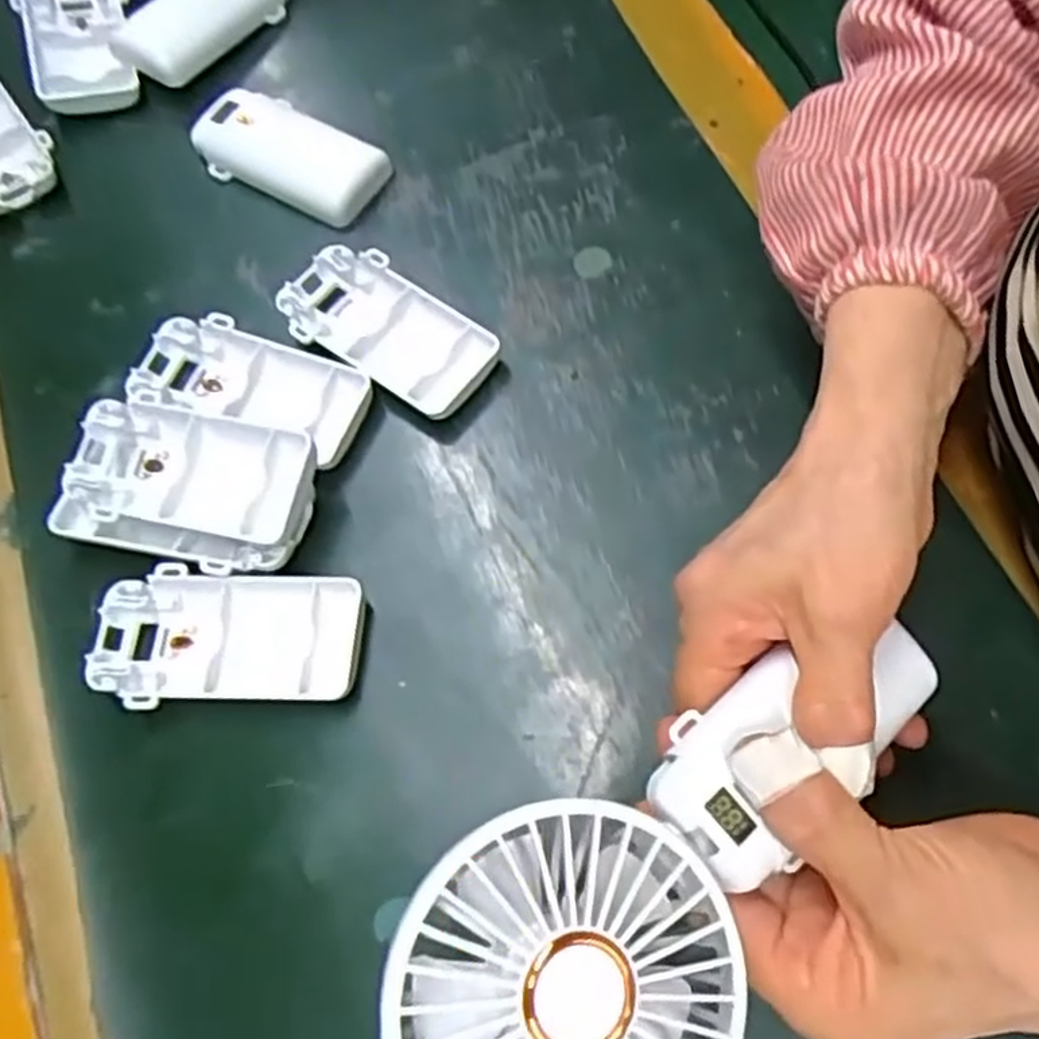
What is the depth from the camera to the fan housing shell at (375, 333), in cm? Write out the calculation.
Opposite edges: (301, 273), (471, 398)
Actual size across the view ~ 9.0 cm
Size in the image = sqrt((471 - 301)**2 + (398 - 273)**2) = 211 px
Focal length ~ 890 px
Depth = focal length * actual size / size in the image = 890 * 9.0 / 211 = 38.0 cm
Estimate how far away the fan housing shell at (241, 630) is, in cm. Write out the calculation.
Opposite edges: (92, 640), (363, 640)
Actual size across the view ~ 10.0 cm
Size in the image = 363 - 92 = 271 px
Depth = focal length * actual size / size in the image = 890 * 10.0 / 271 = 32.8 cm
